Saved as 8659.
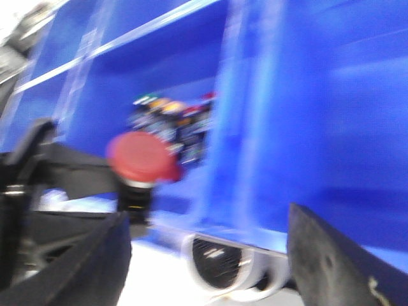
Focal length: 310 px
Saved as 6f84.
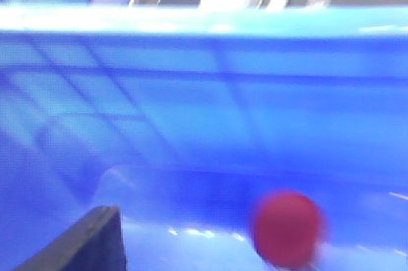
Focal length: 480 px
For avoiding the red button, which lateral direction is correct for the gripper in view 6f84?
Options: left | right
left
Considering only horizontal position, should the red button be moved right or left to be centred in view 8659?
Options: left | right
right
